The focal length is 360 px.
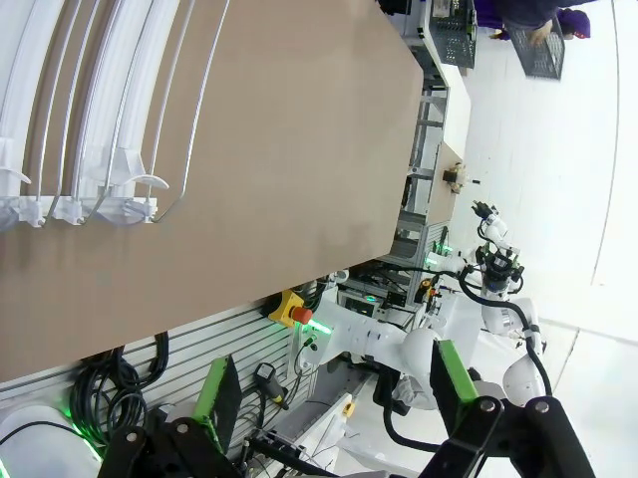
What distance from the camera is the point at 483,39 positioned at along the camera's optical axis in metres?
4.451

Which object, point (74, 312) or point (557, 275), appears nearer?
point (74, 312)

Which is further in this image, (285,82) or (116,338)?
(285,82)

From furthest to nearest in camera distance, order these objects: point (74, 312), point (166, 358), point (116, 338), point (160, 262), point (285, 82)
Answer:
point (166, 358) → point (285, 82) → point (160, 262) → point (116, 338) → point (74, 312)

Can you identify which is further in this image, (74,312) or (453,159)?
(453,159)

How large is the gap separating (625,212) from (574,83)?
2.080 meters

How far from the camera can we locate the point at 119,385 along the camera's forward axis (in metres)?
0.449

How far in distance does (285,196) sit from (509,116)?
17.328 ft

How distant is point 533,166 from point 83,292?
18.284 feet

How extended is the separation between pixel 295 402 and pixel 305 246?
699mm

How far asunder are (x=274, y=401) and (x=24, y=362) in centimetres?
81.4

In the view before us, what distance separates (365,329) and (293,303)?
0.798 ft

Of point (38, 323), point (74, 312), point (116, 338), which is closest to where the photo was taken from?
point (38, 323)

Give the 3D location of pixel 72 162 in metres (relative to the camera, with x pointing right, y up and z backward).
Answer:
(-0.210, 0.079, -0.240)

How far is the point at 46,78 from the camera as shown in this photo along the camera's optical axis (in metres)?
0.192

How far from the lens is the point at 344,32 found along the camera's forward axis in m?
0.552

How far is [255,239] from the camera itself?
505 mm

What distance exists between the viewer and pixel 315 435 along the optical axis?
106.8 cm

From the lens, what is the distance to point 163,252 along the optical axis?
0.362m

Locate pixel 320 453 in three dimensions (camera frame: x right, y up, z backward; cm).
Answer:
(-1.9, -67.1, -110.9)

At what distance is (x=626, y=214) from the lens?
4.049 meters

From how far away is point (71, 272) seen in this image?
0.266 m

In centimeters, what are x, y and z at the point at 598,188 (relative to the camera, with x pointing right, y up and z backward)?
(406.1, 102.5, -422.2)
